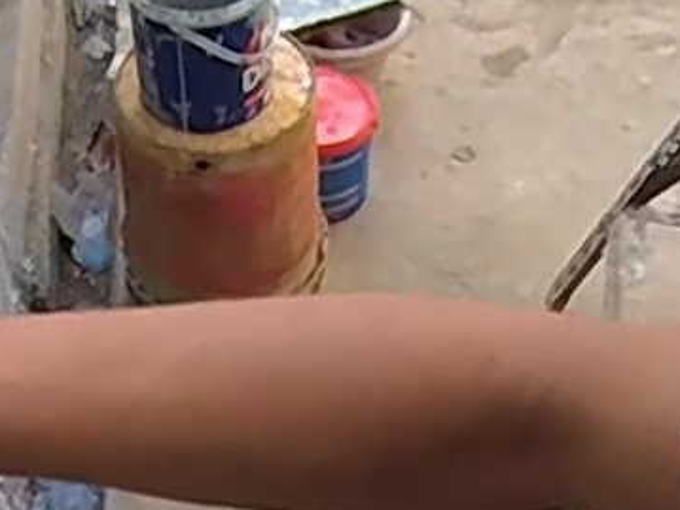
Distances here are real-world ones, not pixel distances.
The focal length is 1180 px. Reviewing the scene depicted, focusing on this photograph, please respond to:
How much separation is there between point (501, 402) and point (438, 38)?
2.237m

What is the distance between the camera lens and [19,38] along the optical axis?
2311mm

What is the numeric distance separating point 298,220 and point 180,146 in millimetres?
236

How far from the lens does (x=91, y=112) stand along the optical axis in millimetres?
2515

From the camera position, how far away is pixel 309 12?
7.219ft

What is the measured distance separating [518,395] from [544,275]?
174.5 cm

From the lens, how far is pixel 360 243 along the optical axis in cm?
212.5

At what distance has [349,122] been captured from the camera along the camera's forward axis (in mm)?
1987

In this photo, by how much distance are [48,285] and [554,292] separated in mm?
845

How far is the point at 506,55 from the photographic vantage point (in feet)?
8.207

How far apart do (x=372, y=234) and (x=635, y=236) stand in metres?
0.538

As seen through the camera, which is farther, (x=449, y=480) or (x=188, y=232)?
(x=188, y=232)

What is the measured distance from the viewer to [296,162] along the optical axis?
1.684 meters

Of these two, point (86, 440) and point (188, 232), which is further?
point (188, 232)

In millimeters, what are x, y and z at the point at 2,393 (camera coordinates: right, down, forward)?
(-100, 41, 337)

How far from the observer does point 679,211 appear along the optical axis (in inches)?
74.26

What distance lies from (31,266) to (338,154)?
0.559 meters

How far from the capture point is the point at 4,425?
0.337 meters

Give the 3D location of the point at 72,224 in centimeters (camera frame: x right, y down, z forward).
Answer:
(-49.9, -5.7, 215.5)

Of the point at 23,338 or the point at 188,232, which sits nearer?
the point at 23,338

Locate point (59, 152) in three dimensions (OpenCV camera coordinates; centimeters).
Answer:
(-55.0, -20.2, 226.1)
